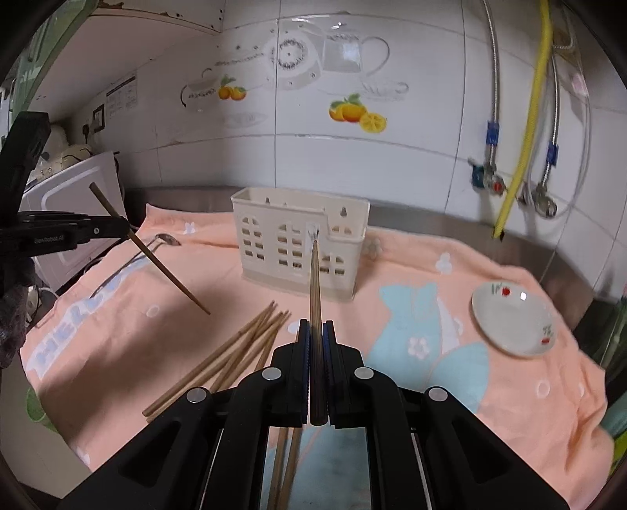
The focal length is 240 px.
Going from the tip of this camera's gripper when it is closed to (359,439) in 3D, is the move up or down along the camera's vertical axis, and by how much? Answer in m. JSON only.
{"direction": "down", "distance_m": 0.137}

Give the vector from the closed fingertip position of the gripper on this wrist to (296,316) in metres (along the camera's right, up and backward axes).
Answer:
(-0.025, -0.034, -0.212)

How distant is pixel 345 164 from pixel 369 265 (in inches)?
7.56

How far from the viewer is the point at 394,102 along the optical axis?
1.039 feet

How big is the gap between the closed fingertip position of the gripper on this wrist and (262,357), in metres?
0.174

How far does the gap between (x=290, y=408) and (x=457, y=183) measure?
1.463 ft

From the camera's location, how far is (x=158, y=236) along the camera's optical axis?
0.446 m

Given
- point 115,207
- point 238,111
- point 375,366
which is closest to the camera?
point 375,366

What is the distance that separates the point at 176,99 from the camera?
1.243 feet

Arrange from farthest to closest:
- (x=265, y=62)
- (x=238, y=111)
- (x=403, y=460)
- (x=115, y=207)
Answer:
(x=115, y=207) > (x=238, y=111) > (x=265, y=62) > (x=403, y=460)

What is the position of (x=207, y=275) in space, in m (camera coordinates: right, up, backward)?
(-0.188, -0.016, -0.403)

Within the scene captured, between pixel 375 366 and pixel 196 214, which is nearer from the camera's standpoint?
pixel 375 366

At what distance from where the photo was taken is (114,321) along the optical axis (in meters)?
0.288

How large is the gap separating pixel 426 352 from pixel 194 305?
0.347m

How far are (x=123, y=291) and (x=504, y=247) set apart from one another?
736mm

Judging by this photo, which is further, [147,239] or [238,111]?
[147,239]

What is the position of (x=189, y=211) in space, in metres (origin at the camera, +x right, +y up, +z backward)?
(-0.290, 0.130, -0.506)

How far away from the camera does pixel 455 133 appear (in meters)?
0.314

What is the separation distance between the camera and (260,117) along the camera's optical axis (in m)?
0.382

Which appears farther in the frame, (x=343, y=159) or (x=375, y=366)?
(x=343, y=159)

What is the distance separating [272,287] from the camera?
38.7 cm

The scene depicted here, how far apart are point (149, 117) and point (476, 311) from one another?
0.808 meters

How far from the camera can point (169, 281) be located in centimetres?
38.0

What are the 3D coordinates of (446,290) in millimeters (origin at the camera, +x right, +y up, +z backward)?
(245, -42, -392)

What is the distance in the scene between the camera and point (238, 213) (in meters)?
0.336

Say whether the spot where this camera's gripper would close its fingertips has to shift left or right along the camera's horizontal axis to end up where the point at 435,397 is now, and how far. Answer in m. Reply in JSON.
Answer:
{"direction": "right", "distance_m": 0.035}

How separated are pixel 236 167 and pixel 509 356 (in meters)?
0.601
